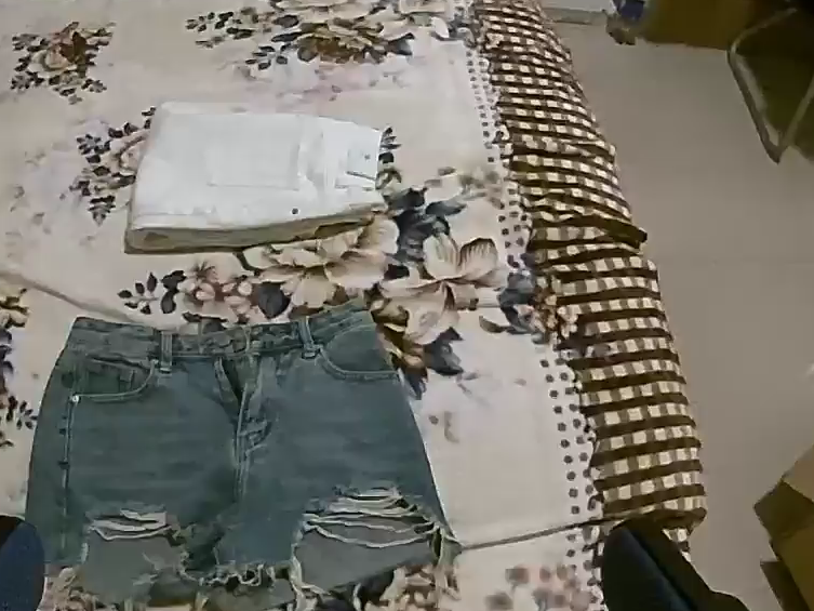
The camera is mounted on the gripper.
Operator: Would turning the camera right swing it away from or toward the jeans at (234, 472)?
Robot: away from
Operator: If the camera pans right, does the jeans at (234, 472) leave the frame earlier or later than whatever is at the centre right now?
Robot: earlier
